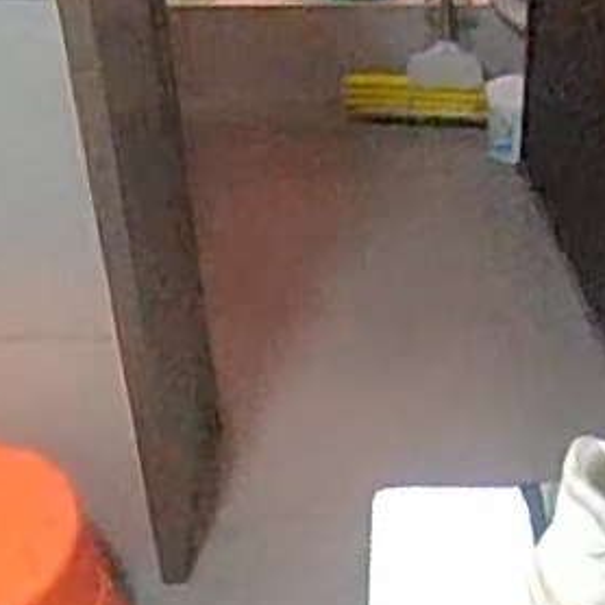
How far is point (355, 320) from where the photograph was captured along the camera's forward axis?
236.2 centimetres

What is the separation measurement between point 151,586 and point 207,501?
0.376 ft

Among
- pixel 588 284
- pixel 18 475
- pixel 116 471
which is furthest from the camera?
pixel 588 284

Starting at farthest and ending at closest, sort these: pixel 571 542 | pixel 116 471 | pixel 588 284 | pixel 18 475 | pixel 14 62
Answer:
pixel 588 284, pixel 116 471, pixel 18 475, pixel 14 62, pixel 571 542

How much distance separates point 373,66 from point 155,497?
104.6 centimetres

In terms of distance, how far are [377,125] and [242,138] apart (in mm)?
262

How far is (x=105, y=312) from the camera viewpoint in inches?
56.19

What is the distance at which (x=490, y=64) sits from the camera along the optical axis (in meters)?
2.22

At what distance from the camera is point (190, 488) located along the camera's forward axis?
1.59m

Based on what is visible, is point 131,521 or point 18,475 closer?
point 18,475

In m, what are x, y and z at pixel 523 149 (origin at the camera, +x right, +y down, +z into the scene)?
(0.381, -0.265, 2.217)

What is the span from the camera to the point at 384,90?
2.34 metres

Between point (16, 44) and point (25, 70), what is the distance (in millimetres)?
34

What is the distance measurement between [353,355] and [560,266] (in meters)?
0.41

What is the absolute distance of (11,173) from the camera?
130.6cm

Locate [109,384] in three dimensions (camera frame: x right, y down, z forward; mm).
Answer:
(-210, 88, 1474)

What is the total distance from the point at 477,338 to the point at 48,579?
3.570 feet

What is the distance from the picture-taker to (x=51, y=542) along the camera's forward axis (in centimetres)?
132.9

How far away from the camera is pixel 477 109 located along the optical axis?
7.371ft

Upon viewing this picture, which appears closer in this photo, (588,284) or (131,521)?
(131,521)

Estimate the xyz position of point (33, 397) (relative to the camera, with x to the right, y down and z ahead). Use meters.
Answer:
(-0.290, 0.101, 1.467)

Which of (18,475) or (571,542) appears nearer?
(571,542)

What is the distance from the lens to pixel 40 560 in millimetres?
1325
